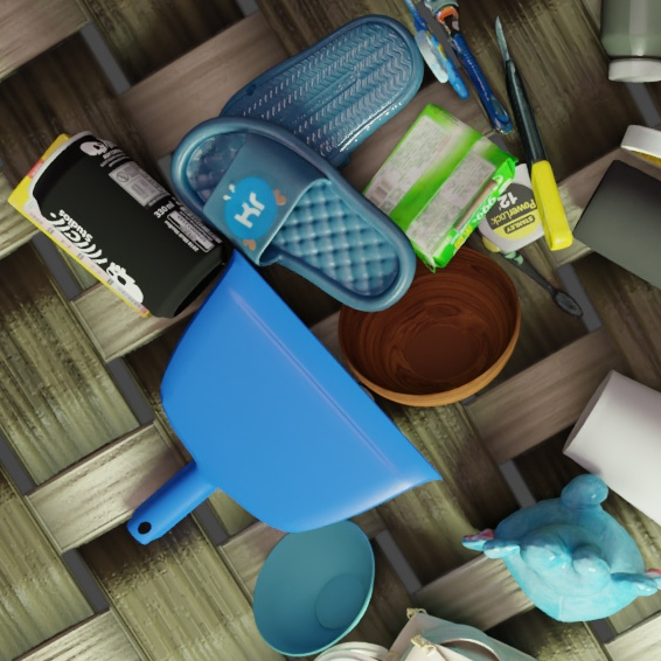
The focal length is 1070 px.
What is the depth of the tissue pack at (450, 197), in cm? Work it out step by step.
Edges: (508, 152), (424, 264)
Physical size ≈ 11.4 cm
Apparent size = √((508 - 424)² + (264 - 152)²) = 140 px
Distance = focal length × physical size / apparent size = 1070 × 11.4 / 140 = 87.1 cm
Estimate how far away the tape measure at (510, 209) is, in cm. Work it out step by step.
Edges: (518, 164), (518, 251)
Physical size ≈ 7.3 cm
Apparent size = 251 - 164 = 87 px
Distance = focal length × physical size / apparent size = 1070 × 7.3 / 87 = 89.8 cm
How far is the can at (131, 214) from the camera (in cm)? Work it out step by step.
Edges: (41, 155), (202, 296)
Physical size ≈ 16.9 cm
Apparent size = √((202 - 41)² + (296 - 155)²) = 214 px
Distance = focal length × physical size / apparent size = 1070 × 16.9 / 214 = 84.5 cm
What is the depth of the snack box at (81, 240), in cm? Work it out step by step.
Edges: (11, 192), (149, 314)
Physical size ≈ 15.6 cm
Apparent size = √((149 - 11)² + (314 - 192)²) = 184 px
Distance = focal length × physical size / apparent size = 1070 × 15.6 / 184 = 90.7 cm
